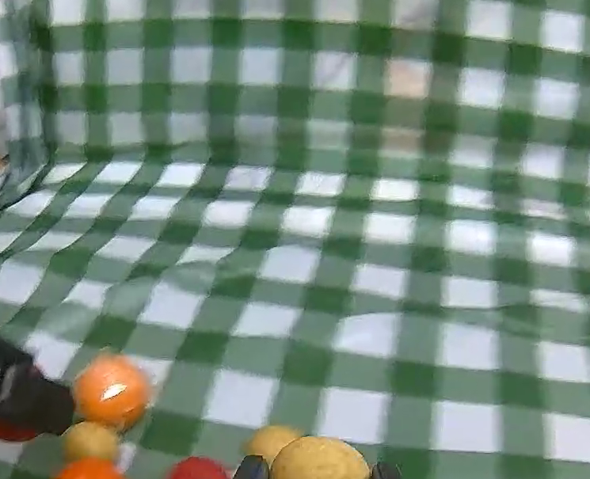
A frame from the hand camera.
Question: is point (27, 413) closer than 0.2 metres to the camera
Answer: Yes.

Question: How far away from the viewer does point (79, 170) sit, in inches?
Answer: 21.1

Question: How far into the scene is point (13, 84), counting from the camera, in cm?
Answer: 47.6

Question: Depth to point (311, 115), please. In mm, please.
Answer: 499

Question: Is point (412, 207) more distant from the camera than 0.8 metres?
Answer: No.

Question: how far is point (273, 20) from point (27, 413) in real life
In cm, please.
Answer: 41.8

